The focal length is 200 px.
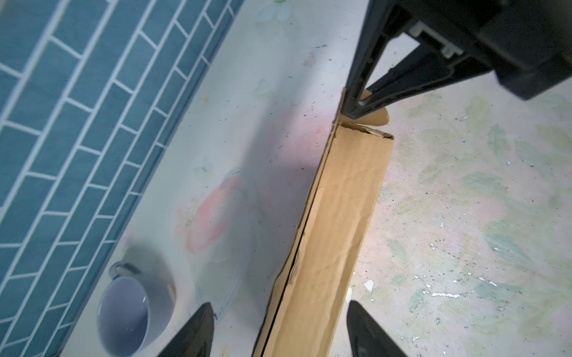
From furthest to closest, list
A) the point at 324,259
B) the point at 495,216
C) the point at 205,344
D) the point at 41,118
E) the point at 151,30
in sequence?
the point at 151,30 → the point at 41,118 → the point at 495,216 → the point at 324,259 → the point at 205,344

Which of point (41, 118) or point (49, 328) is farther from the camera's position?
point (49, 328)

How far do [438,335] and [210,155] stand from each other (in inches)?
18.08

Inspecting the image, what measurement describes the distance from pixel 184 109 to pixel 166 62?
0.303 ft

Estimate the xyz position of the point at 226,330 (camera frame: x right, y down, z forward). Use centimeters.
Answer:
(-9.1, 22.5, 34.7)

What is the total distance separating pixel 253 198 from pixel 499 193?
14.19 inches

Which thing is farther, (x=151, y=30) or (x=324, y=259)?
(x=151, y=30)

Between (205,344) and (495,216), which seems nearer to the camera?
(205,344)

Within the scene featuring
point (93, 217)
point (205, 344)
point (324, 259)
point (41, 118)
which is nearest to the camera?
point (205, 344)

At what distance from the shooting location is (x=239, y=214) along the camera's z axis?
0.376m

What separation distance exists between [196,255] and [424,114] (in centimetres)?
45.6

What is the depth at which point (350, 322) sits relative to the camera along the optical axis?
86mm

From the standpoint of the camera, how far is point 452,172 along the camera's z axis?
290mm

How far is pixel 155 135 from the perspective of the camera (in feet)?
1.475

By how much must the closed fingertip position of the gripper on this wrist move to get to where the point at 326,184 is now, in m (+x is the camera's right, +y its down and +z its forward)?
(0.040, -0.055, 0.076)

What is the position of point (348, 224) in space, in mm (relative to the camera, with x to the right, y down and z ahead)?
(59, 27, 170)

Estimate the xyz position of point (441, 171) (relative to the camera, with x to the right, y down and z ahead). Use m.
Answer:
(0.238, -0.027, 0.294)

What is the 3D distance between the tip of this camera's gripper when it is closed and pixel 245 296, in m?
0.286

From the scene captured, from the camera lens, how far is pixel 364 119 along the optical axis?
170 mm

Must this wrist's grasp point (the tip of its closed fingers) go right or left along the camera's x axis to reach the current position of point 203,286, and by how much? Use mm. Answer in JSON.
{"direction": "left", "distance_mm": 140}

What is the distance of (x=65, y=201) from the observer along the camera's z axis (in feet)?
1.164

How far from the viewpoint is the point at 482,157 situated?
282mm

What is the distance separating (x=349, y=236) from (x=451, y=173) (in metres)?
0.233

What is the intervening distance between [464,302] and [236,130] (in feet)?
1.446

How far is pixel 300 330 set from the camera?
166 millimetres

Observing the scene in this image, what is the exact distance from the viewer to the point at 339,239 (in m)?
0.170

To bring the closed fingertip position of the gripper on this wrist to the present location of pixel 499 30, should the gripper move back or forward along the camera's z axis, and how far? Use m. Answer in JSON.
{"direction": "back", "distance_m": 0.026}
